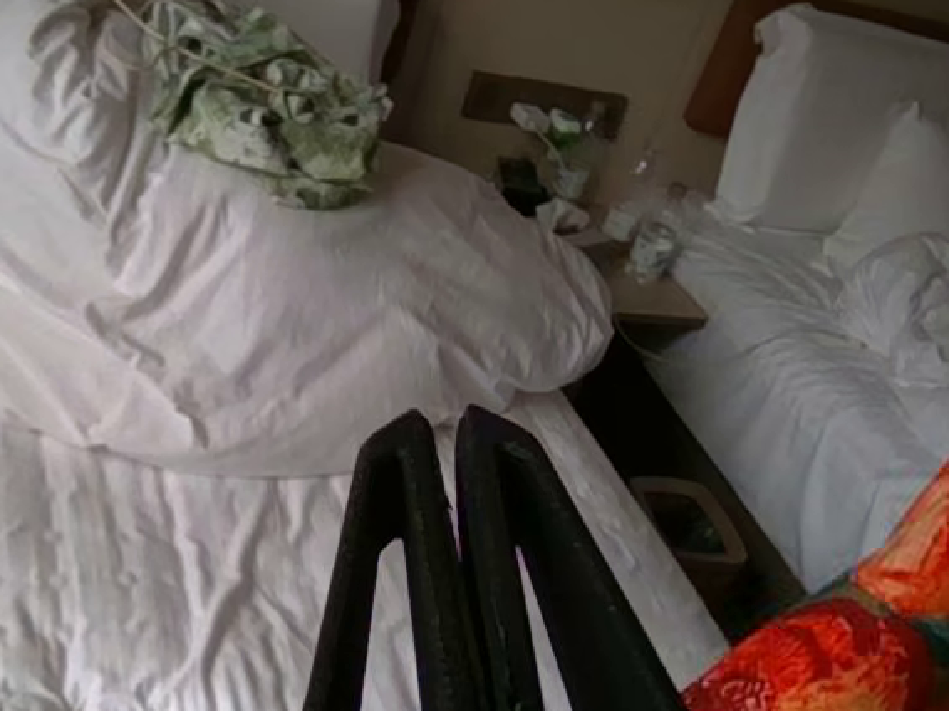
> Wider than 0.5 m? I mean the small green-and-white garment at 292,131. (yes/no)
No
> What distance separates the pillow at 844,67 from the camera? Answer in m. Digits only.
2.10
